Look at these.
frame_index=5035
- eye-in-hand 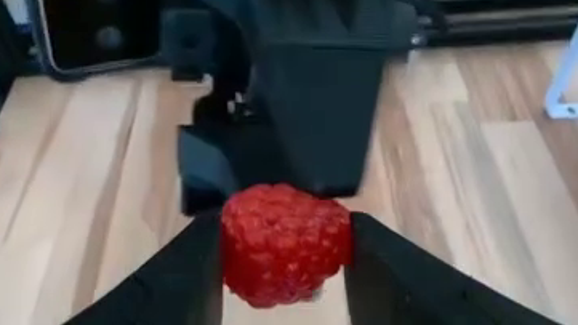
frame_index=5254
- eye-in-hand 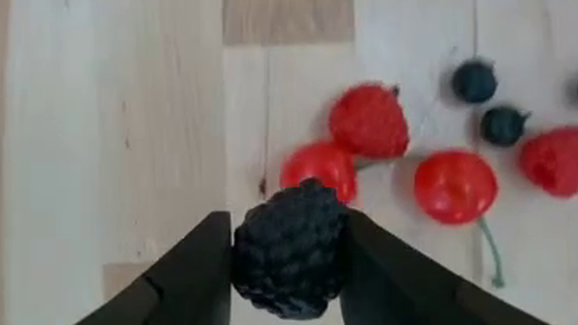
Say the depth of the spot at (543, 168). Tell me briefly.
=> Estimated at 17.6 centimeters.
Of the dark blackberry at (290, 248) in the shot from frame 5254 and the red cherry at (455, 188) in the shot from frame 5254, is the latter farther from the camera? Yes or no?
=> yes
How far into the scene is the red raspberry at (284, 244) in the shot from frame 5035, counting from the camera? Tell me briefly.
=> Its depth is about 9.0 centimeters.
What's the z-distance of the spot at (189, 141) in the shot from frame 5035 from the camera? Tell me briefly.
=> Somewhere near 17.2 centimeters.
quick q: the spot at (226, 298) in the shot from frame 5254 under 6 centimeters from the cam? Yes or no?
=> no
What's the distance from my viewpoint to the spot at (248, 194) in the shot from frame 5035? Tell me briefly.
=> About 9.9 centimeters.
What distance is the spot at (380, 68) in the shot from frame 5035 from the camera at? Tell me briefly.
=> I'd say 11.9 centimeters.
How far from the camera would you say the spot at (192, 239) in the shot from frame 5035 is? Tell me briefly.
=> Its depth is about 8.8 centimeters.
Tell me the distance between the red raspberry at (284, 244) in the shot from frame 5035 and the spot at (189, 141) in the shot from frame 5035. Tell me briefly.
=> Straight line: 9.1 centimeters.
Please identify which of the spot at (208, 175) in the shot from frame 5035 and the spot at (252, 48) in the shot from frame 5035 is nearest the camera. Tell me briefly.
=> The spot at (252, 48) in the shot from frame 5035 is nearer.
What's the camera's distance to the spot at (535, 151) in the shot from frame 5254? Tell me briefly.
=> The spot at (535, 151) in the shot from frame 5254 sits about 17.9 centimeters away.
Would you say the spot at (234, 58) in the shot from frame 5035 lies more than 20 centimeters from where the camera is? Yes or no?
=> no
